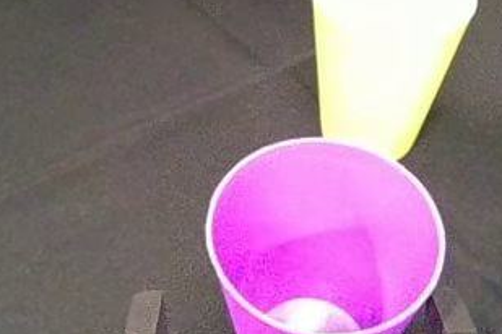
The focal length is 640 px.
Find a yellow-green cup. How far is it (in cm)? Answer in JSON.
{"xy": [372, 25], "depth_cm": 22.6}
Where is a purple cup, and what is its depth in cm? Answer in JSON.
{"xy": [325, 240], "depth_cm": 22.2}
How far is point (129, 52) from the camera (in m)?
0.349
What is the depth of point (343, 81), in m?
0.257
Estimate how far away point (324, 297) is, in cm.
24.1
